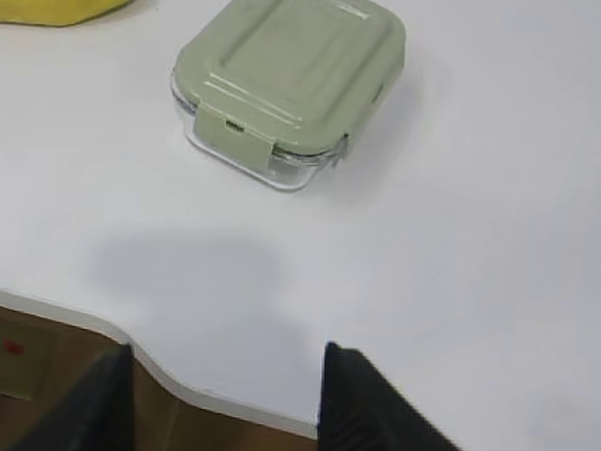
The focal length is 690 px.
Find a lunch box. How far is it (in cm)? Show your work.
Pixel: (289, 69)
Endpoints: (211, 21), (362, 127)
Size in pixels = √((362 − 211)² + (127 − 21)²) = 184 px
True size ≈ 10.8 cm
Depth = focal length × true size / size in pixels = 690 × 10.8 / 184 = 40.5 cm
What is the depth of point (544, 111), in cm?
48.6
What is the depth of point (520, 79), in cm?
50.1
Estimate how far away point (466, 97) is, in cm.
48.3
